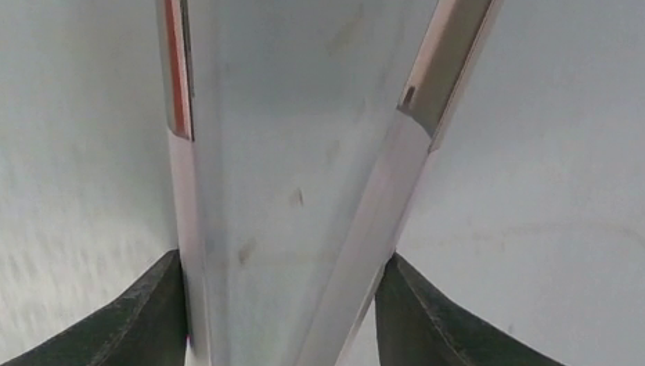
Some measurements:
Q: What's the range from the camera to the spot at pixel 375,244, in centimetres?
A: about 16.4 centimetres
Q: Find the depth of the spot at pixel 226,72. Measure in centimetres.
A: about 13.2 centimetres
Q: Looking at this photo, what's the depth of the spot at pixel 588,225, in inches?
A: about 7.0 inches
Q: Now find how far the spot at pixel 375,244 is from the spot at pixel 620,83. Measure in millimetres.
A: about 75 millimetres
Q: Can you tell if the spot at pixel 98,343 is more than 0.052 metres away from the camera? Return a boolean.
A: true
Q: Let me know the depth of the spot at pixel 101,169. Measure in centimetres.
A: about 13.6 centimetres
